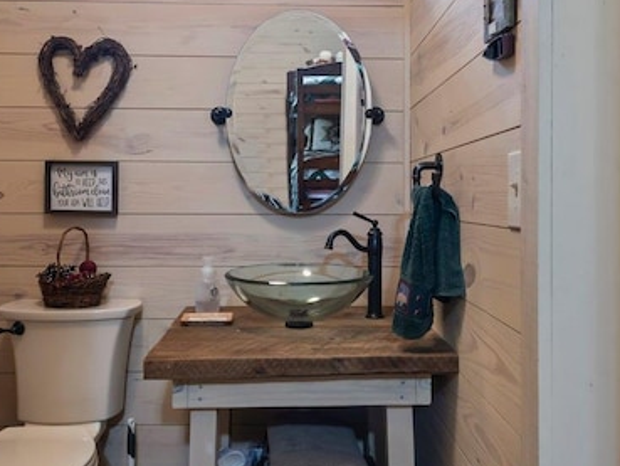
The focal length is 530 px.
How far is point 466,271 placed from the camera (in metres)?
1.25

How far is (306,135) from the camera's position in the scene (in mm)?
1880

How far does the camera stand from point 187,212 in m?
1.90

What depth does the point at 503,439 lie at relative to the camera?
1017mm

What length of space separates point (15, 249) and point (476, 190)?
1.59 metres

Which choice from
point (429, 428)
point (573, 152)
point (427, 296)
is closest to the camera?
point (573, 152)

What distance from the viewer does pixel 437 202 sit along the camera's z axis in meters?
1.29

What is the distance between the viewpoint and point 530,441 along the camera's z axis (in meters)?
0.86

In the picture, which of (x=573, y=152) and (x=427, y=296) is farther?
(x=427, y=296)

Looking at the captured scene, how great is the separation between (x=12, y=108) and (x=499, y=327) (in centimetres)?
174

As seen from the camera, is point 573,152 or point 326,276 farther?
point 326,276

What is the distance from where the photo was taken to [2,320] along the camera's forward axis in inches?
74.4

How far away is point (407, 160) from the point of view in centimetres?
190

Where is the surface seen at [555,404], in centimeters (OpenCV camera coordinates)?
(37, 26, 83)

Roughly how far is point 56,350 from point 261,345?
761 mm

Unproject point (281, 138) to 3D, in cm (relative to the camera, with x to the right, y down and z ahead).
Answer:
(-10, -34, 187)

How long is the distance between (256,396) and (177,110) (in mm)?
1046

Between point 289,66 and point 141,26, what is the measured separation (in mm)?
546

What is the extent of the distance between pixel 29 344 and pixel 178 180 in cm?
72

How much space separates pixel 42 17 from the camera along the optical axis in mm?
1818

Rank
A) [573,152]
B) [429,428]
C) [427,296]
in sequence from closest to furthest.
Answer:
[573,152] → [427,296] → [429,428]

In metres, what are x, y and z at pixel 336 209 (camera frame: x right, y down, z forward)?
(0.09, -0.09, 1.92)

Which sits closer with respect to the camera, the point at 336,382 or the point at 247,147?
the point at 336,382
